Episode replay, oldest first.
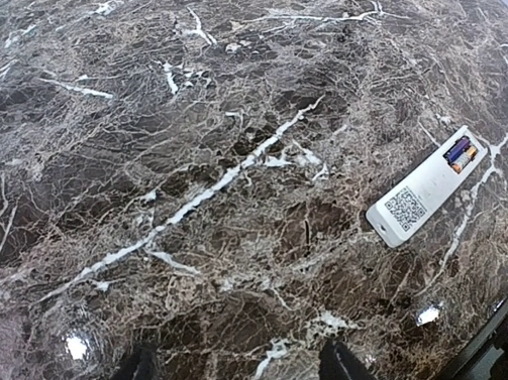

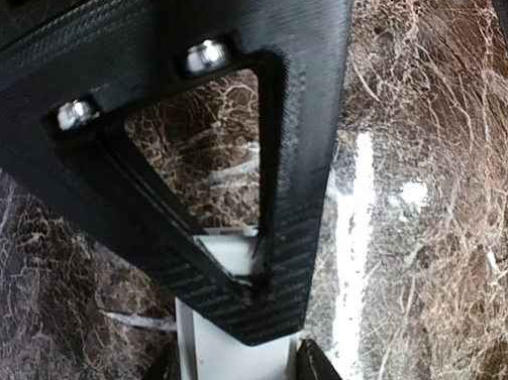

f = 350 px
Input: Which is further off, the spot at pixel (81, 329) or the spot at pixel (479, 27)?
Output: Comparing the spot at pixel (479, 27) and the spot at pixel (81, 329), the more distant object is the spot at pixel (479, 27).
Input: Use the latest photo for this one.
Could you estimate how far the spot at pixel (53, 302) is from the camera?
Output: The picture puts the spot at pixel (53, 302) at a depth of 11.1 cm.
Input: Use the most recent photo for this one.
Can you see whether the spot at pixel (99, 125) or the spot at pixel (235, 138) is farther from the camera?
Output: Of the spot at pixel (99, 125) and the spot at pixel (235, 138), the one with the larger depth is the spot at pixel (235, 138).
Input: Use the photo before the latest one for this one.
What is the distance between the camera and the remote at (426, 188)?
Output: By my estimate, the remote at (426, 188) is 24.5 cm from the camera.
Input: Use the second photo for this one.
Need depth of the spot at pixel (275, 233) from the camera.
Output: From the lens, the spot at pixel (275, 233) is about 6.3 cm away.
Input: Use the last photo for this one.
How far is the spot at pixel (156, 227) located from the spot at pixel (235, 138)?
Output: The estimated distance from the spot at pixel (235, 138) to the spot at pixel (156, 227) is 7.3 cm.
